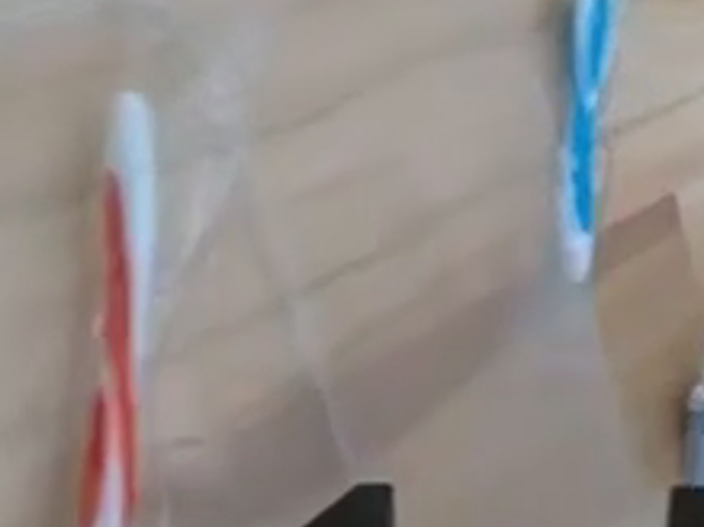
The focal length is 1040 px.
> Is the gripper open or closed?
The gripper is open, with its two black tips apart.
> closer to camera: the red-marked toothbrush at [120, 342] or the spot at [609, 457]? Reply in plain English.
Between the red-marked toothbrush at [120, 342] and the spot at [609, 457], the lens is nearest to the red-marked toothbrush at [120, 342].
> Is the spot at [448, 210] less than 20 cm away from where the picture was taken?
No.
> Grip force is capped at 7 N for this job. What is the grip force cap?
7 N
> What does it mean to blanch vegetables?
Boil briefly, then cool in ice water
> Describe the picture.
A blurry close view shows a red-and-white handle on the left and a blue-and-white one at the upper right, over a light brown wood-look surface with black gripper tips at the bottom edge.
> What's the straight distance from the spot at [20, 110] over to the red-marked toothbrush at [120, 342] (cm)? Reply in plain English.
Going straight from the spot at [20, 110] to the red-marked toothbrush at [120, 342] covers 4.9 cm.
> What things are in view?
Two toothbrush-like handles, wood-look surface, black gripper tips
